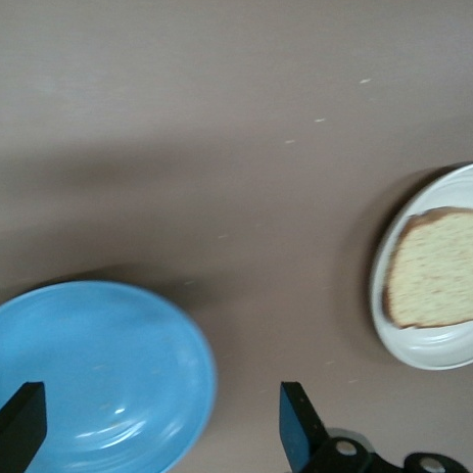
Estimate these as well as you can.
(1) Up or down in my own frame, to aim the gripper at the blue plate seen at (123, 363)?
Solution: down
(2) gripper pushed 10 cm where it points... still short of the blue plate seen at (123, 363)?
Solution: Yep
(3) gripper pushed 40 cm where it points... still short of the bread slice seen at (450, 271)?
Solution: Nope
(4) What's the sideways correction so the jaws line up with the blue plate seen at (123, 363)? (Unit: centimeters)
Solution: 4.3 left
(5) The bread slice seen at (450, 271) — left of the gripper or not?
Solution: Nope
